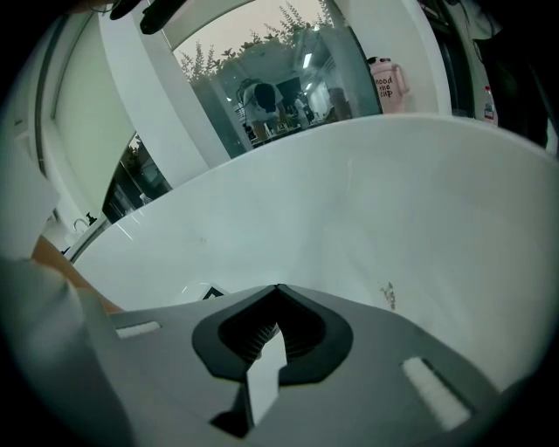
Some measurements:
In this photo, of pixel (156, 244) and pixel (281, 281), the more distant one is pixel (156, 244).
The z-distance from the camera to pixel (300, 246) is three hundred sixty-nine millimetres.
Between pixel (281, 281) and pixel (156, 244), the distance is six hundred twenty-three millimetres.
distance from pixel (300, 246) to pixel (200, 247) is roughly three hundred eighty-three millimetres
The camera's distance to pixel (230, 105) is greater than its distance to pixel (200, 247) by one hundred seven millimetres.
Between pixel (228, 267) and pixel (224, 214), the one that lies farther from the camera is pixel (228, 267).
